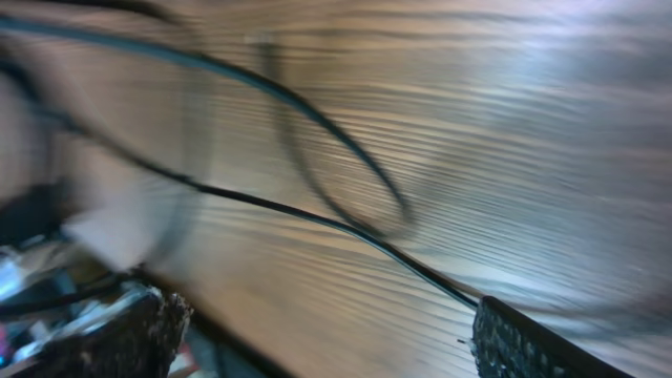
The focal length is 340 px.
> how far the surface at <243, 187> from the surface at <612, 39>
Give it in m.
~0.265 m
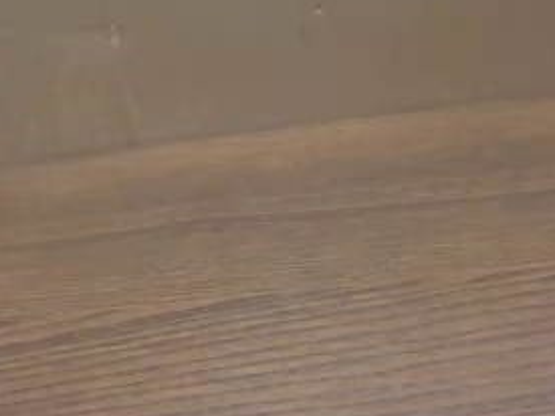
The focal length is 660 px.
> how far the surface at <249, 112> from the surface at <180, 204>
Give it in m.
~0.148 m
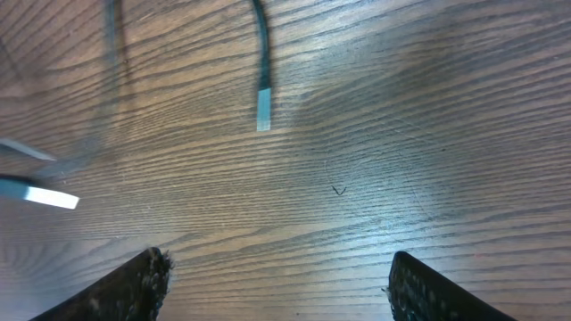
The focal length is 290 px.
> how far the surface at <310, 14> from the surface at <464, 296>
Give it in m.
~0.143 m
